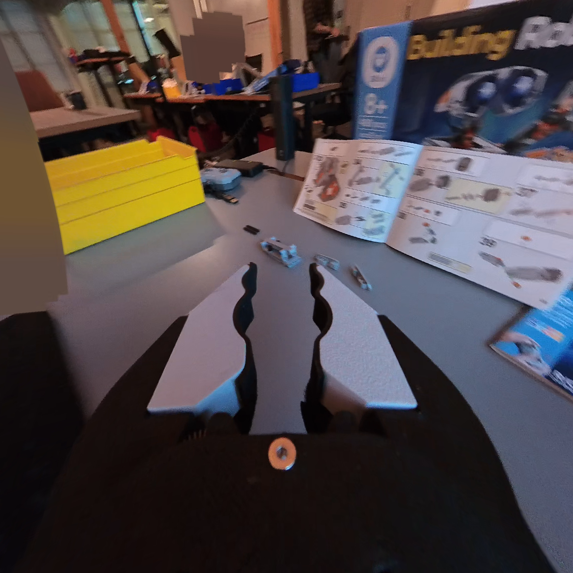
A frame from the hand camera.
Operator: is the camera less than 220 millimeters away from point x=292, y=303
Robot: no
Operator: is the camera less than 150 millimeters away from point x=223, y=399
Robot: yes
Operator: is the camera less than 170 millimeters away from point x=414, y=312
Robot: no
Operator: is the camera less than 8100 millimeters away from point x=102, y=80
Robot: yes
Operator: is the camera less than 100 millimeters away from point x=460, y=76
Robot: no
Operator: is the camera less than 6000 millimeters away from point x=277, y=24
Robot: yes
